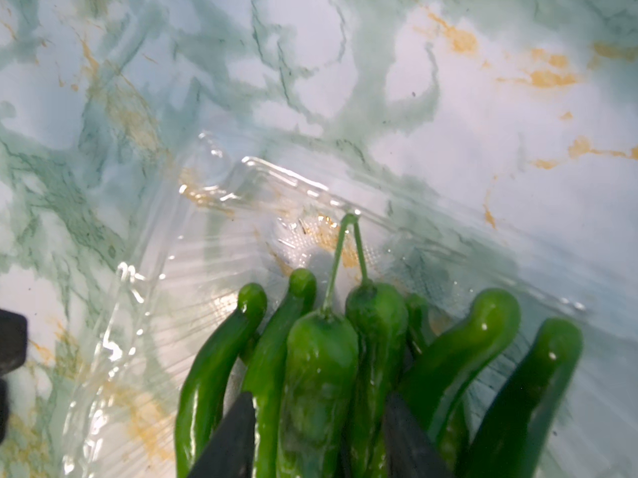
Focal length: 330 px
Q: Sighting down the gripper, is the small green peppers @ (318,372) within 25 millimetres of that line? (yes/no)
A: Yes.
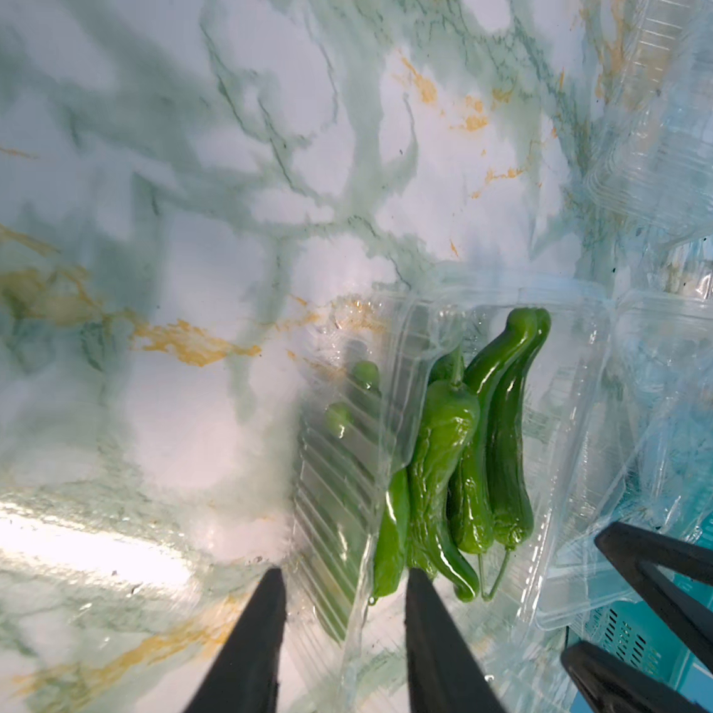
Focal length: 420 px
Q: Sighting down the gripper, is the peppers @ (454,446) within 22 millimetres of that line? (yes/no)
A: No.
